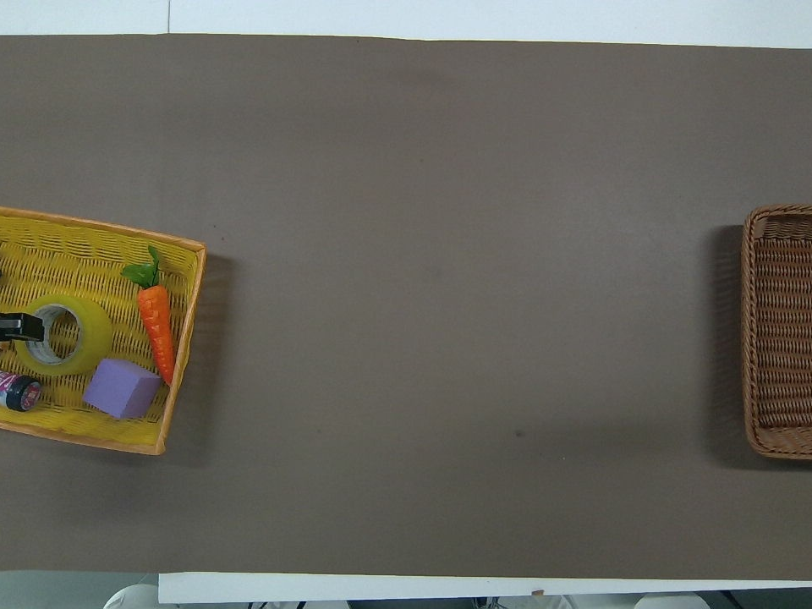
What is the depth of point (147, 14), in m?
0.89
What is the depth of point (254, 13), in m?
0.89
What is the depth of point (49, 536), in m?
0.81
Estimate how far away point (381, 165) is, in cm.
87.6
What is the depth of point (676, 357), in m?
0.84
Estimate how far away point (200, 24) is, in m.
0.89
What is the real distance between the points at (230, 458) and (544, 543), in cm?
46.5
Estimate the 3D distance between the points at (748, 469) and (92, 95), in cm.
112.0
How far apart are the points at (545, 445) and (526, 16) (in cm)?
65.0
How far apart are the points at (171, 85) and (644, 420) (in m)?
0.86
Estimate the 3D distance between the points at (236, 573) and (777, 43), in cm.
112.7
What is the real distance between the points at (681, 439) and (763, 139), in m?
0.47
